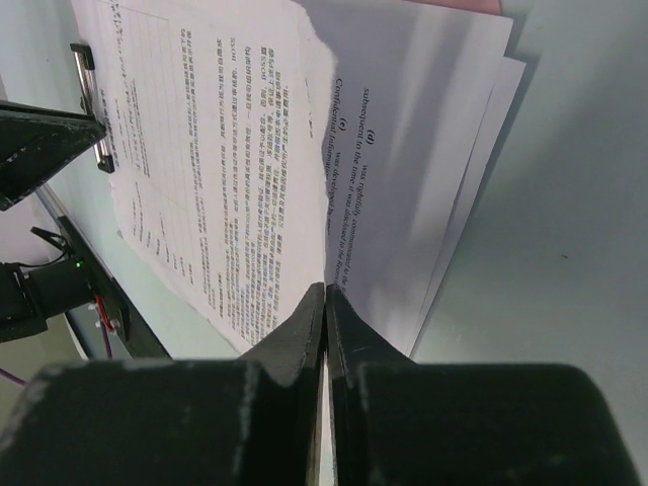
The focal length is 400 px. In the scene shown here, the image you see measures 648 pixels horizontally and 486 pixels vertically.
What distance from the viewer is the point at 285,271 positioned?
212 mm

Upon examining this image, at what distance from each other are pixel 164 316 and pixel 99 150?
0.564 feet

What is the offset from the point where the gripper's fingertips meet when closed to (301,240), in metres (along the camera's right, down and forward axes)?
(-0.014, -0.015, 0.044)

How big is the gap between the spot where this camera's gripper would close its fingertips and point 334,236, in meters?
0.03

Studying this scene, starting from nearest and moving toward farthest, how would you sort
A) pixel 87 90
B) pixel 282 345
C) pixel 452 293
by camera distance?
1. pixel 282 345
2. pixel 452 293
3. pixel 87 90

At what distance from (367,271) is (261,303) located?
98 mm

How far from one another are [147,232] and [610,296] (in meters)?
0.33

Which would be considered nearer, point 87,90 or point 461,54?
point 461,54

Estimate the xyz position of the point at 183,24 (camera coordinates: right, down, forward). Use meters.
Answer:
(-0.077, -0.108, 0.209)

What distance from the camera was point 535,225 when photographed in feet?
0.36

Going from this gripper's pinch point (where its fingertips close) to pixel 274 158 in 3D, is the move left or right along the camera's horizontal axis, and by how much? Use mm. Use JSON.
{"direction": "left", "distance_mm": 26}

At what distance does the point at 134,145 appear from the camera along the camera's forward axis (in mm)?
303

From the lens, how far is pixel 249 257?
23.5 cm

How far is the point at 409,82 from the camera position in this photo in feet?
0.41

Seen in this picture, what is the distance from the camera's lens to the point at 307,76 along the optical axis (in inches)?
6.12

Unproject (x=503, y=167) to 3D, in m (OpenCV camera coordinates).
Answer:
(0.047, -0.019, 0.112)

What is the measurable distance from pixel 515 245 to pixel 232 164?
0.498ft

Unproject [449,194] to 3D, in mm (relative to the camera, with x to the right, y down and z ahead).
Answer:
(36, -13, 128)

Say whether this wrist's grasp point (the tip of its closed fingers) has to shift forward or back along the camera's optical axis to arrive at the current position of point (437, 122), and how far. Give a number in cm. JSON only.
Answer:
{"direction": "back", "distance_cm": 2.8}

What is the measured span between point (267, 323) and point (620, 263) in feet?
0.60

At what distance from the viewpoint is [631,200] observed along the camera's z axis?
0.311 ft

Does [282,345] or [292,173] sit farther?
[292,173]

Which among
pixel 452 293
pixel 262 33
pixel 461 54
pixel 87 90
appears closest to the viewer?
pixel 461 54

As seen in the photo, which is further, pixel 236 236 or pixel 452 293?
pixel 236 236

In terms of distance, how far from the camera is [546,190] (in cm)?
10.6

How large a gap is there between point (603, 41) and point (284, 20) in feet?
0.36

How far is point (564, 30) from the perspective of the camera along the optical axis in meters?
0.09
